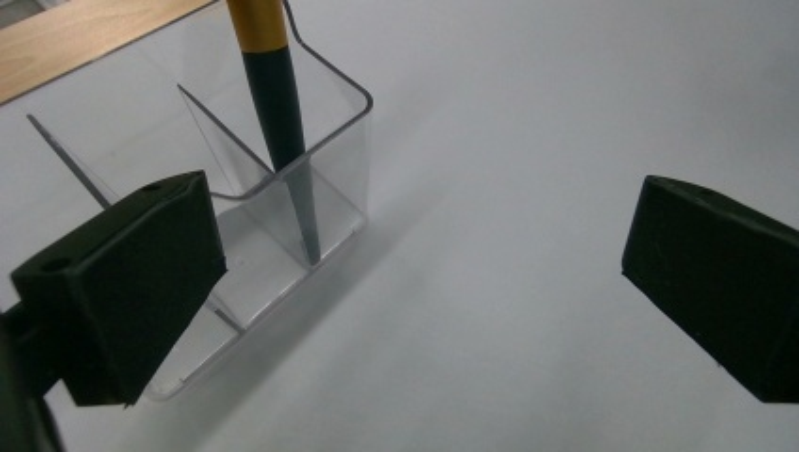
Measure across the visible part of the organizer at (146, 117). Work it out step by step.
Actual span ≈ 11.9 cm
Opposite edges: (154, 32), (284, 298)
Span in the image = √((284 - 154)² + (298 - 32)²) = 296 px
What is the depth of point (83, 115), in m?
0.13
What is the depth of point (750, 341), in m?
0.07
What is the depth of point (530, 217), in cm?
22.7
